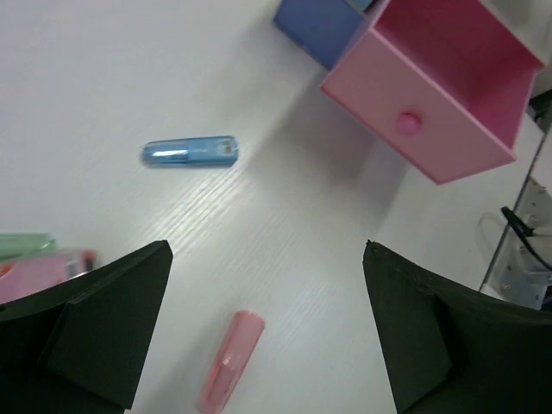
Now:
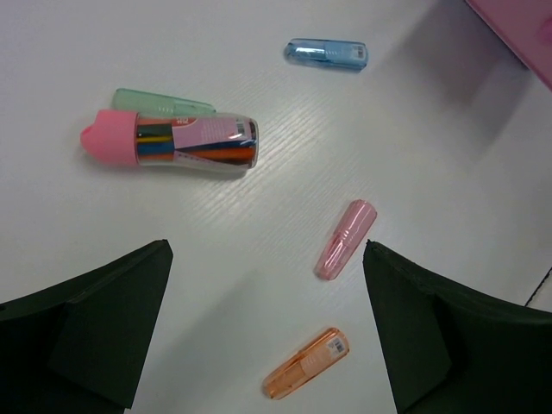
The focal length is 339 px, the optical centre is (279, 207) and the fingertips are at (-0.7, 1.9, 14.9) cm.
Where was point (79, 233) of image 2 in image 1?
out of view
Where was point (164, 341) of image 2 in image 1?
out of view
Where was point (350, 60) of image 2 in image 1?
[218, 157]
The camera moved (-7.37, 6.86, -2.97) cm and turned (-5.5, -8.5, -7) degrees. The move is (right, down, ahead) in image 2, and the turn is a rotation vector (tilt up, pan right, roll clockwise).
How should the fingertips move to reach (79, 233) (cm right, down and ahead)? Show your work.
Match in image 1: out of view, so can't triangulate
Estimated depth ≈ 26.9 cm
Right of the camera = (x − centre x) × depth / focal length = (79 − 279) × 26.9 / 339 = -15.9 cm
Down from the camera = (y − centre y) × depth / focal length = (233 − 207) × 26.9 / 339 = 2.1 cm
Offset = (right, down, depth) − fingertips = (-15.9, 2.1, 26.9) − (-0.7, 1.9, 14.9) = (-15.2, 0.2, 12.0) cm
Would the fingertips close on that exact spot? no
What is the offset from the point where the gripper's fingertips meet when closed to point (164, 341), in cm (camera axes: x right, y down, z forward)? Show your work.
Match in image 1: out of view, so can't triangulate
Estimated depth ≈ 27.9 cm
Right of the camera = (x − centre x) × depth / focal length = (164 − 279) × 27.9 / 339 = -9.5 cm
Down from the camera = (y − centre y) × depth / focal length = (341 − 207) × 27.9 / 339 = 11.0 cm
Offset = (right, down, depth) − fingertips = (-9.5, 11.0, 27.9) − (-0.7, 1.9, 14.9) = (-8.8, 9.1, 13.0) cm
Would the fingertips close on that exact spot? no
